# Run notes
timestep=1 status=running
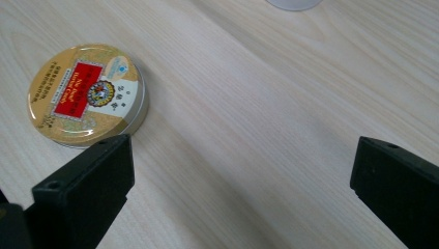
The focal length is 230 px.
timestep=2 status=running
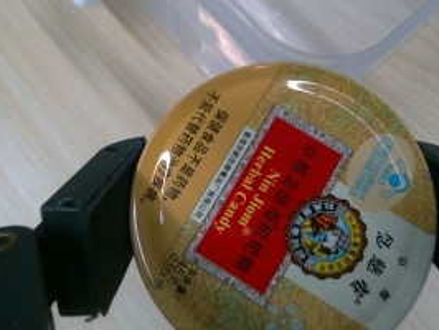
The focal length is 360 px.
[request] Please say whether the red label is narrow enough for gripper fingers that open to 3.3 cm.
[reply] Yes
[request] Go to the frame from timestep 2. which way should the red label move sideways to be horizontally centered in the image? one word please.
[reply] Left
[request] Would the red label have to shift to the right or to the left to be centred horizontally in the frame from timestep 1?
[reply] Right
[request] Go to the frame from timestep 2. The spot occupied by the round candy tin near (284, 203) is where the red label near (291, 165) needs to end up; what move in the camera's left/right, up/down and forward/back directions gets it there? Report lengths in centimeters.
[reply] Left by 0.2 cm; down by 0.8 cm; back by 0.1 cm
